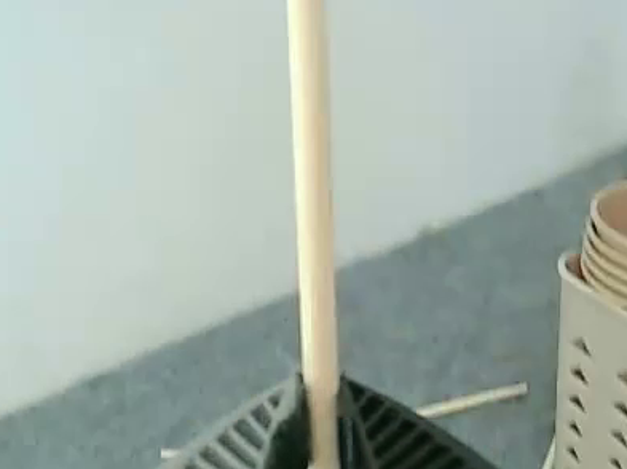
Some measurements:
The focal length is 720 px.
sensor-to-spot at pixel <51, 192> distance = 54.0 cm
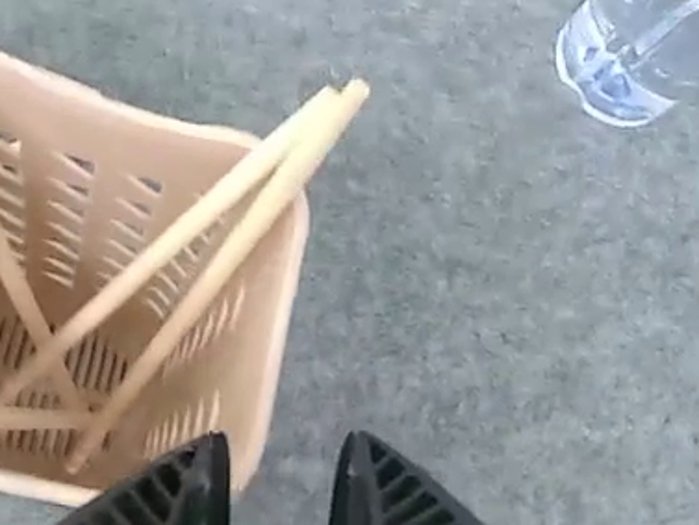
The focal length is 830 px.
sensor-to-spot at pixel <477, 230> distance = 36.2 cm
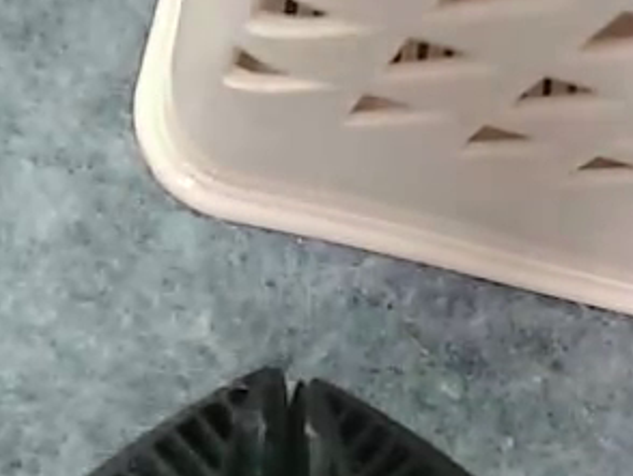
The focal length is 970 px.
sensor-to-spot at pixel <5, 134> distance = 15.7 cm
